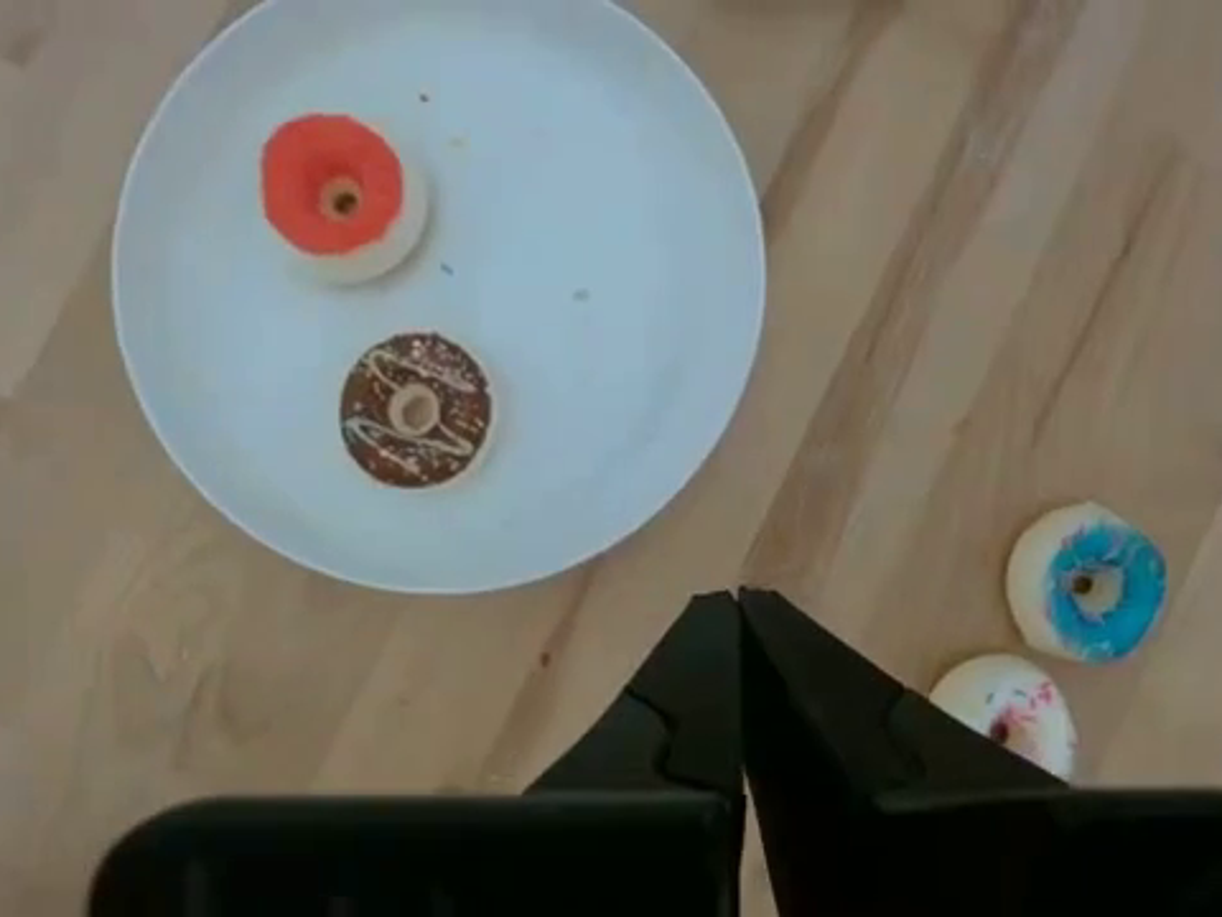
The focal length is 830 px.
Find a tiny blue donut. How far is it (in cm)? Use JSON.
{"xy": [1090, 584], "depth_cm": 27.5}
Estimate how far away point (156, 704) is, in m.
0.264
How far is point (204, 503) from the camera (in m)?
0.268
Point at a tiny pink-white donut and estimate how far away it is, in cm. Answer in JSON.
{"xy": [1006, 714], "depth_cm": 26.9}
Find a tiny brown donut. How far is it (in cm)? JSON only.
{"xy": [418, 411], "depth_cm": 26.2}
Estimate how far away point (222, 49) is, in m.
0.251
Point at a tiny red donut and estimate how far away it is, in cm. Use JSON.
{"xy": [344, 194], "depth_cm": 25.4}
